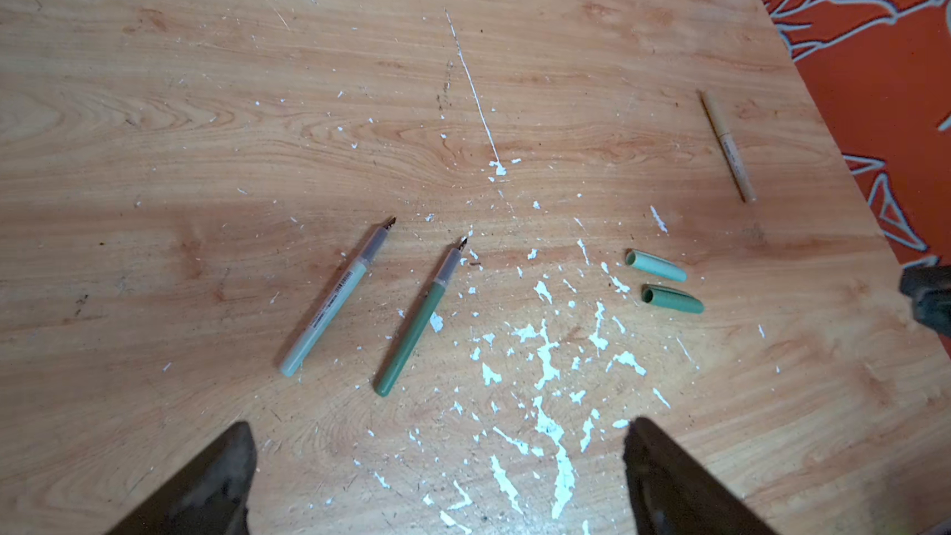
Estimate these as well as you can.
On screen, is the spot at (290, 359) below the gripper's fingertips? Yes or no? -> No.
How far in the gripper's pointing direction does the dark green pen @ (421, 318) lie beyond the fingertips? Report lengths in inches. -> Approximately 5.8 inches.
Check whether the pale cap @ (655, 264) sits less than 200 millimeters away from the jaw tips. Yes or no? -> No.
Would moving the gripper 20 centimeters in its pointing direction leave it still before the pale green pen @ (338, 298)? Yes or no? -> No.
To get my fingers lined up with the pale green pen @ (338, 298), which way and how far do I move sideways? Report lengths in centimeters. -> 6.2 centimeters to the left.
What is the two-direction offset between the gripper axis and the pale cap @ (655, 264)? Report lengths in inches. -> 8.0 inches to the right and 3.7 inches down.
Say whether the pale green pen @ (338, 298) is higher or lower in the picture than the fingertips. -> Higher.
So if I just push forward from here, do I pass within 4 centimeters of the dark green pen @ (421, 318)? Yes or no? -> No.
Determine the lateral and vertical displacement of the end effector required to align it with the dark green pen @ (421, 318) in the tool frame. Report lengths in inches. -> 0.3 inches to the left and 3.4 inches down.
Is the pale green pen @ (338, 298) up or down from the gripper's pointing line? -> Down.
